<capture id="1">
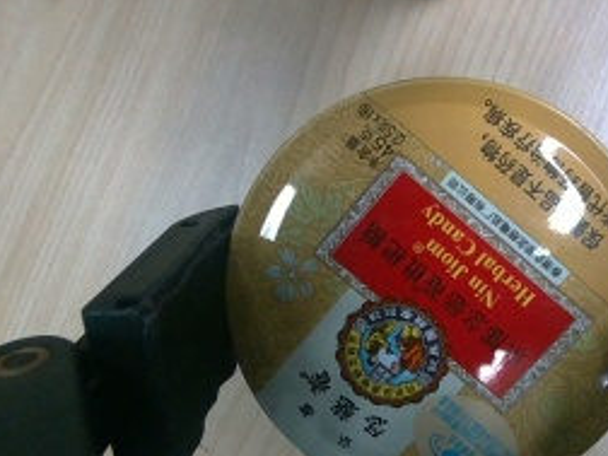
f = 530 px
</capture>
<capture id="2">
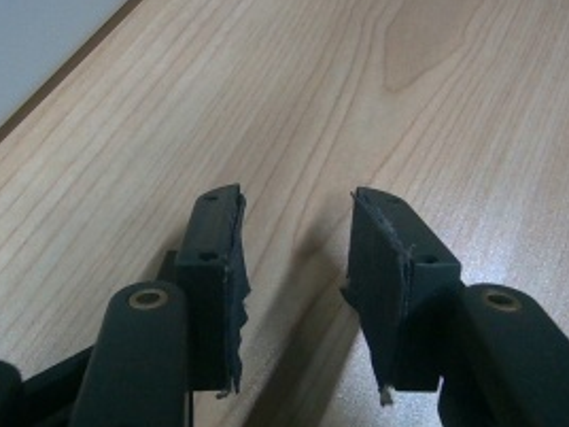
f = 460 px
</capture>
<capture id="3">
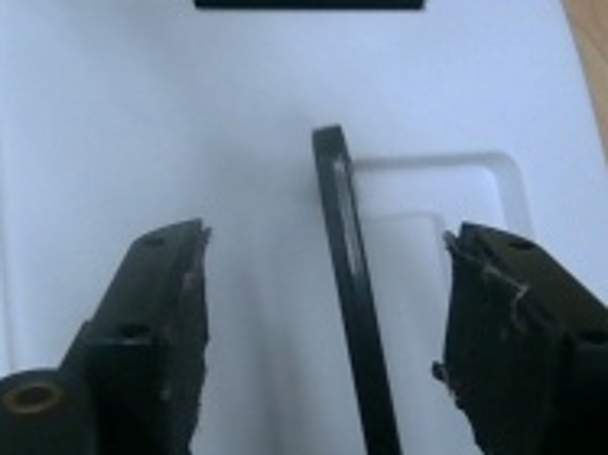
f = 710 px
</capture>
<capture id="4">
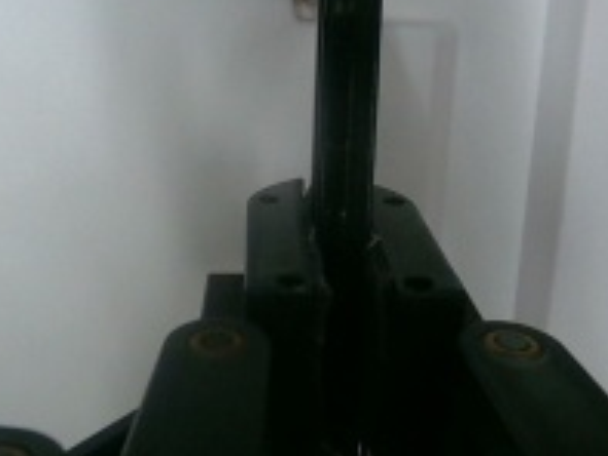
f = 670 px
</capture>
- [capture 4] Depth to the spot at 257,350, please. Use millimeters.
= 74
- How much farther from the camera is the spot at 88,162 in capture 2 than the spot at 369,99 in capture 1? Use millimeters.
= 37
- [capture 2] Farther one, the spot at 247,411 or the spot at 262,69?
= spot at 262,69
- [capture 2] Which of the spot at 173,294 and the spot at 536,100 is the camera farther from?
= spot at 536,100
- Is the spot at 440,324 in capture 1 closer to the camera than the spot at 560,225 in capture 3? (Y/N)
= Y
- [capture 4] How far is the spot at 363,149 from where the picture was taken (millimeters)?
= 88
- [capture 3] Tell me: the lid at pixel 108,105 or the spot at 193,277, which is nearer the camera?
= spot at 193,277
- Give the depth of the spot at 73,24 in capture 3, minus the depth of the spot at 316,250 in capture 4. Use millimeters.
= 81
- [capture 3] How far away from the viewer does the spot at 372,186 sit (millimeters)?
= 194
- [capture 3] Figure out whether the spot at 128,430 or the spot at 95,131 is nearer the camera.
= spot at 128,430
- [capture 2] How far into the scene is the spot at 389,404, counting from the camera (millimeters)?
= 101
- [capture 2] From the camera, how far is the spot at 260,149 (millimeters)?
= 124
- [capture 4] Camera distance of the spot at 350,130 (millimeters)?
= 87
